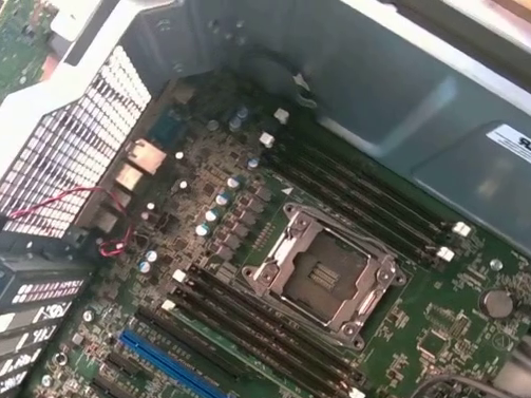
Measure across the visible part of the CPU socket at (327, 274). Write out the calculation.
Actual size ≈ 8.5 cm
Edge pixels: (276, 242), (376, 305)
Size in the image = √((376 - 276)² + (305 - 242)²) = 118 px
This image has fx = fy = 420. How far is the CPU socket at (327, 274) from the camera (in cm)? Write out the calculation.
Depth = focal length · actual size / size in the image = 420 · 8.5 / 118 = 30.3 cm
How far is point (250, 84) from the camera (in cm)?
31.0
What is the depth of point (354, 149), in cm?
30.6
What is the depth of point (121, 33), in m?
0.179
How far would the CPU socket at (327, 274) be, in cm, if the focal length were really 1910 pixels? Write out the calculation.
Depth = focal length · actual size / size in the image = 1910 · 8.5 / 118 = 137.6 cm
